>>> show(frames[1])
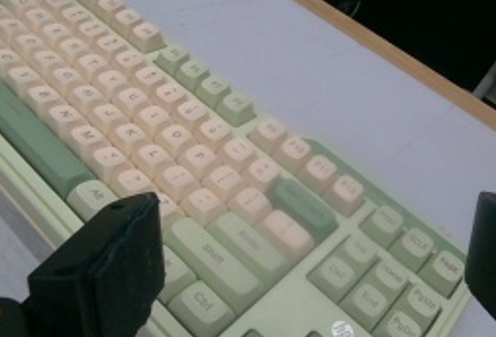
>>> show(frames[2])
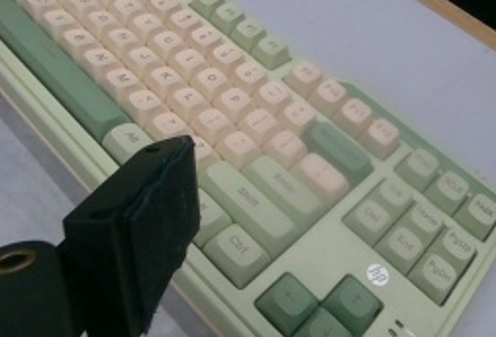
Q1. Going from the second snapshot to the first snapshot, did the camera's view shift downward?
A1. No.

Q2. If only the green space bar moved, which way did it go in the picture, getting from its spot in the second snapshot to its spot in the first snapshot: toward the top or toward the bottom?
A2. Toward the bottom.

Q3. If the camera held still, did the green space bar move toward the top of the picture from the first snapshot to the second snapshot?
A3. Yes.

